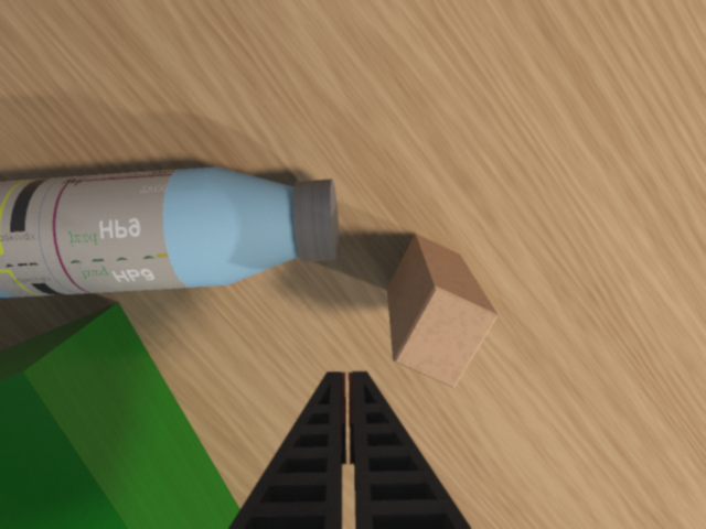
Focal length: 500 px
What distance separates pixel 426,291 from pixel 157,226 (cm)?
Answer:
9.1
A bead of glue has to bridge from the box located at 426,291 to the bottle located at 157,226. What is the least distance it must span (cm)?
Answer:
2.6
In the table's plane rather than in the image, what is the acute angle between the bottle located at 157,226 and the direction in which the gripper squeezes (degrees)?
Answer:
4
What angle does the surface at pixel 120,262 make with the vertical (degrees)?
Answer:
74
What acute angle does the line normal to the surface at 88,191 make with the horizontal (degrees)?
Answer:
35
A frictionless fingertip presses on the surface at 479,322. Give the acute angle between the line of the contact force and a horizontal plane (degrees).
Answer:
90
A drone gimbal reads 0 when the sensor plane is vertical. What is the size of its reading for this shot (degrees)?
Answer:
73
